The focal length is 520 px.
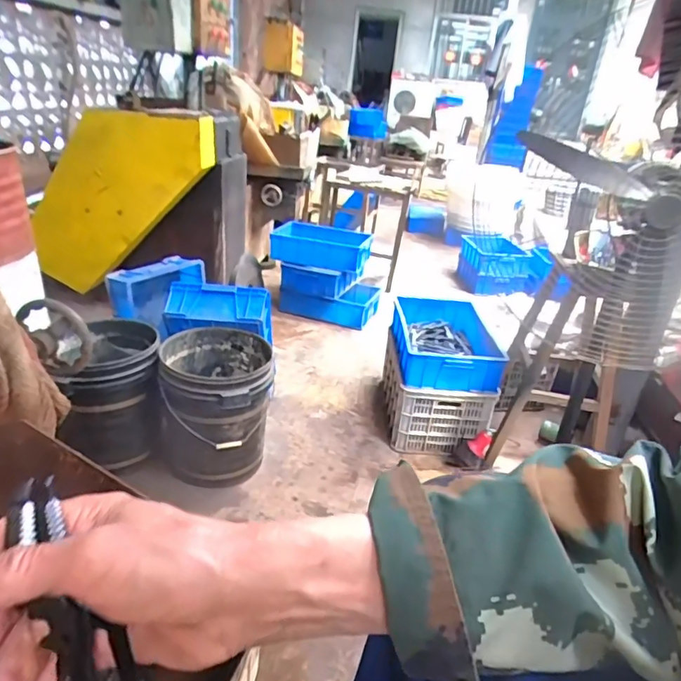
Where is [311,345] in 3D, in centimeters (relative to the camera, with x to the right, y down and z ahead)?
(-16.8, 3.0, 298.2)

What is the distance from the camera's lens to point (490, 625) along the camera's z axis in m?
0.244

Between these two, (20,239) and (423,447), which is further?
(423,447)

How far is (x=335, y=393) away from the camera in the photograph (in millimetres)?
2484

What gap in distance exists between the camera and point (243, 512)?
1.696 m

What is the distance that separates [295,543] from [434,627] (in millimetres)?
76

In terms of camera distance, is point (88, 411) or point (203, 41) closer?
point (88, 411)

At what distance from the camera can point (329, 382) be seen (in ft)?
8.570

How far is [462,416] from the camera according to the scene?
200.0 centimetres

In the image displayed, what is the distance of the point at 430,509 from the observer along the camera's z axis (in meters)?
0.270

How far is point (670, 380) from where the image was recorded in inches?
62.41

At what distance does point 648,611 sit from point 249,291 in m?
1.798

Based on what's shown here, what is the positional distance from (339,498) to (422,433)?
444 mm

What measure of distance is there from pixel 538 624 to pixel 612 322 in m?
1.238

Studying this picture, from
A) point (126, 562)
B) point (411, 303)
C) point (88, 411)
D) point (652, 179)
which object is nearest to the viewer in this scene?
point (126, 562)

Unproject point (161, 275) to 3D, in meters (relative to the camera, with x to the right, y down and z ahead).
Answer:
(-0.725, -0.264, 2.096)

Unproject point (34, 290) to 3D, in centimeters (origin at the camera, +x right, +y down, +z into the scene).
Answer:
(-103.1, -16.9, 174.1)

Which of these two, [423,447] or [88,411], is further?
[423,447]

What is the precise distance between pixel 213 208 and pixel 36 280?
120.4cm

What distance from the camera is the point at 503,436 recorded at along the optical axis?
82.27 inches

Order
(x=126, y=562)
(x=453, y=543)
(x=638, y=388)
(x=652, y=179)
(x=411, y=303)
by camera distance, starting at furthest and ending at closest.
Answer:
(x=411, y=303) > (x=638, y=388) > (x=652, y=179) > (x=453, y=543) > (x=126, y=562)

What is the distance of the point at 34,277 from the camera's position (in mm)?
1763

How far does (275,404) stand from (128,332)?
0.720 metres
